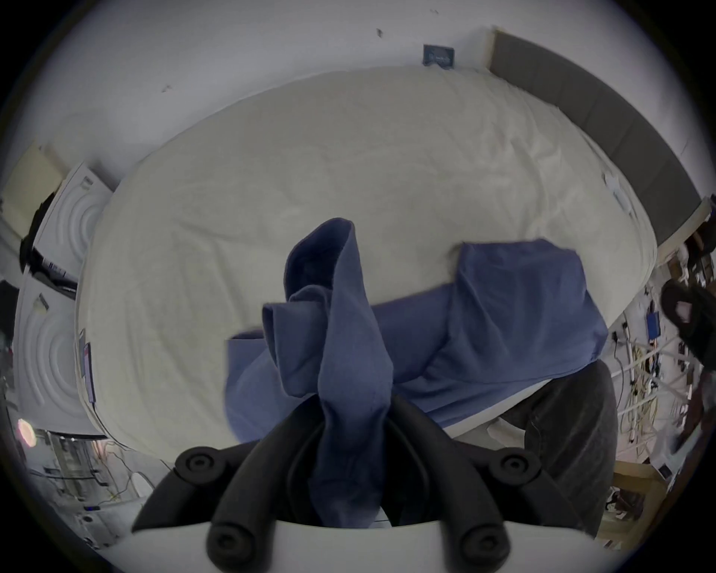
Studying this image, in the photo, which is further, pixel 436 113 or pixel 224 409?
pixel 436 113

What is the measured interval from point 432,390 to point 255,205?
1.050 ft

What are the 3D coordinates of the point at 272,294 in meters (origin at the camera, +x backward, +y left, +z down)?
(-0.224, 0.096, 0.007)

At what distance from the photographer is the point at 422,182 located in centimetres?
26.4

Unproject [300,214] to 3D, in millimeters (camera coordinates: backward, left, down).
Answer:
(-258, 75, -95)

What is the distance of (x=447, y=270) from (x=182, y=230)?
0.41m

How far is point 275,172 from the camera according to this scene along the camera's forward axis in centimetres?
29.3

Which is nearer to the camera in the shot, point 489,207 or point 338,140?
point 489,207

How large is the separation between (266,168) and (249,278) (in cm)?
20.2

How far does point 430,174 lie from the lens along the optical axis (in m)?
0.27

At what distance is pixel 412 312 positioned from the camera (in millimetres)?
203

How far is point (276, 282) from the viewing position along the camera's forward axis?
228mm

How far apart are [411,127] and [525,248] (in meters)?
0.29

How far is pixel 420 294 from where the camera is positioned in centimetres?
21.2

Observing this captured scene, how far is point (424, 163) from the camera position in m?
0.28

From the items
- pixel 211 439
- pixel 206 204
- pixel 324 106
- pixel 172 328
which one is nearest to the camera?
pixel 211 439

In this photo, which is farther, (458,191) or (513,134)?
(513,134)

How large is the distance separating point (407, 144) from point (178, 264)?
1.368 ft

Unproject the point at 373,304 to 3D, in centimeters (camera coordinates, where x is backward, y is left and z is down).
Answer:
(-21.2, -1.6, 1.7)

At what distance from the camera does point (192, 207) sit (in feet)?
0.96

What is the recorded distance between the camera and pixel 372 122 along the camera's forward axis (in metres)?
0.33

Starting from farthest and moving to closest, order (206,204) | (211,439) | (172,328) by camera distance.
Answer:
(206,204)
(172,328)
(211,439)

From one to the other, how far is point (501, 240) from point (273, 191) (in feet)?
1.06
